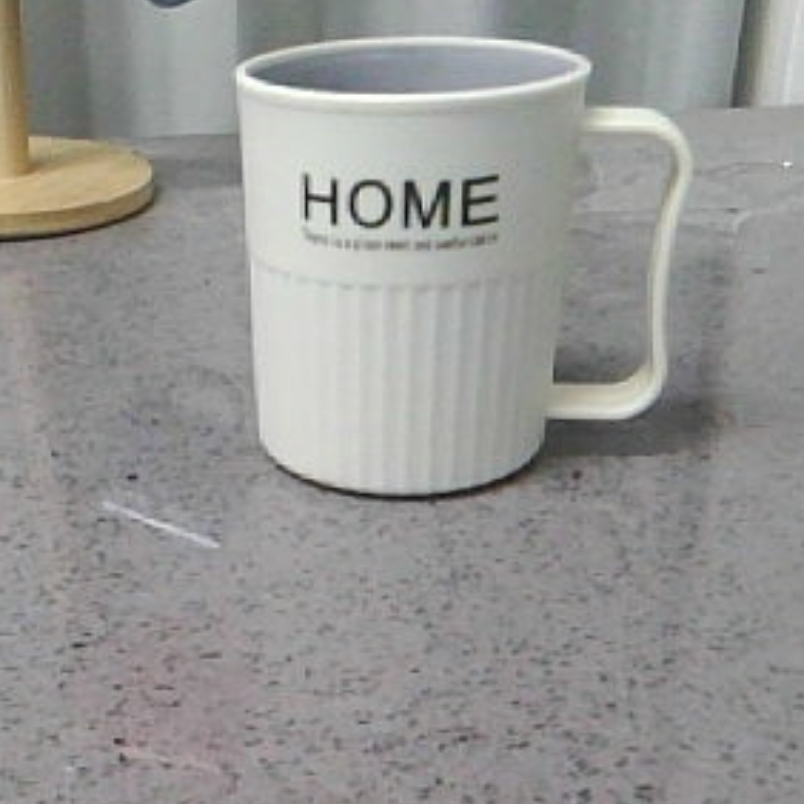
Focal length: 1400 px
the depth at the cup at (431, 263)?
Looking through the camera, the cup at (431, 263) is about 31.8 centimeters away.
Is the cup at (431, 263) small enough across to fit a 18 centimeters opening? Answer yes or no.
yes
